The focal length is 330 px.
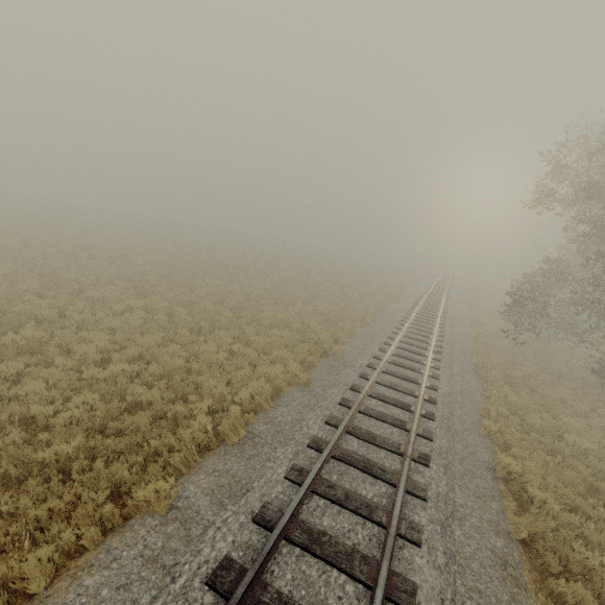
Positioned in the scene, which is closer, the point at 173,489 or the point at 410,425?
the point at 173,489

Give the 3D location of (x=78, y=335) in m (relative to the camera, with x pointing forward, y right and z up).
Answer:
(11.15, -7.38, -1.08)

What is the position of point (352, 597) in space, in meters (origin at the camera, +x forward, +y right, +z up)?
(4.44, 0.66, -3.90)

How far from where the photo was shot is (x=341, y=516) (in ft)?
18.5

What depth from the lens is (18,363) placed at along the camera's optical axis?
29.0ft

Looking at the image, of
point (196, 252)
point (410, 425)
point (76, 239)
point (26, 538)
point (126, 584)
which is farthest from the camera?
point (196, 252)

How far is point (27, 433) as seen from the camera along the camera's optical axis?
7.07m

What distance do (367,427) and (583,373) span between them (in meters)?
16.4

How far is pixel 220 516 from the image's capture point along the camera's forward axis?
535 centimetres

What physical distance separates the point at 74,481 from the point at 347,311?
16.4 metres

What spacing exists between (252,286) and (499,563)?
19255mm

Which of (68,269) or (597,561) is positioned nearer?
(597,561)

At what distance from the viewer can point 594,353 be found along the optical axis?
21881 mm

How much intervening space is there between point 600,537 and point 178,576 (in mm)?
7664

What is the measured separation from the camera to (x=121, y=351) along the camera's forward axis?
33.6 feet

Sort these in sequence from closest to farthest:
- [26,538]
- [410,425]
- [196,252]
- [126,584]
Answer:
[126,584], [26,538], [410,425], [196,252]

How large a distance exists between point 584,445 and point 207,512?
11.0 meters

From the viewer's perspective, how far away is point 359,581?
4622 mm

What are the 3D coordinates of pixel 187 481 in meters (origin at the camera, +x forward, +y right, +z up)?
(6.02, -2.05, -3.19)

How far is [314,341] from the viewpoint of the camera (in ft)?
47.8

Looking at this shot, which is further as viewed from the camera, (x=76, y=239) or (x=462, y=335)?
(x=76, y=239)

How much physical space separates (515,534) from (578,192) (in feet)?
45.8
